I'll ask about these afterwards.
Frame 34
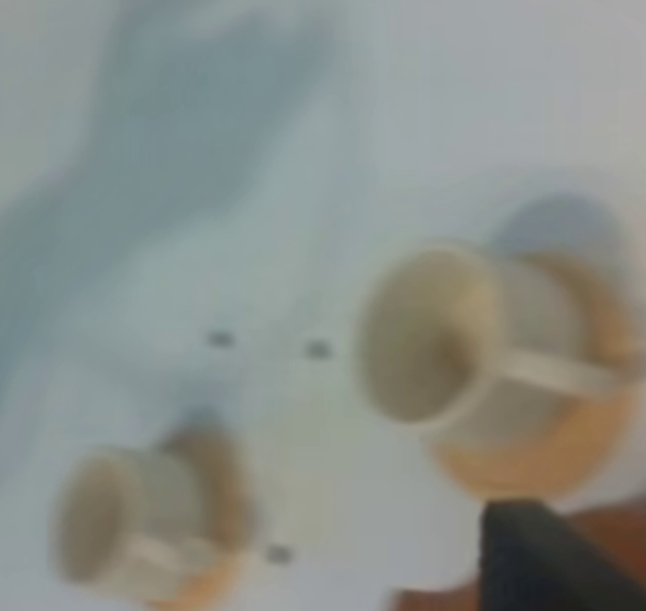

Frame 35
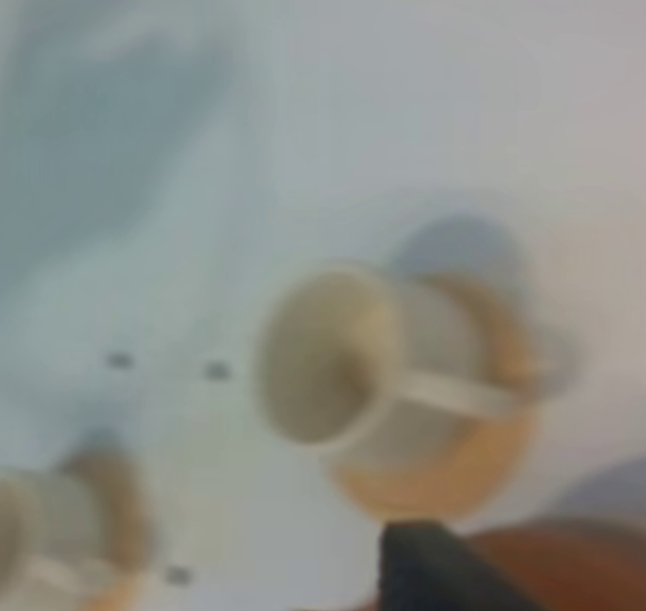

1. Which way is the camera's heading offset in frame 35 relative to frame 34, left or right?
right
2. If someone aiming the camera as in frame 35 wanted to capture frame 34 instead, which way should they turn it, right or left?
left
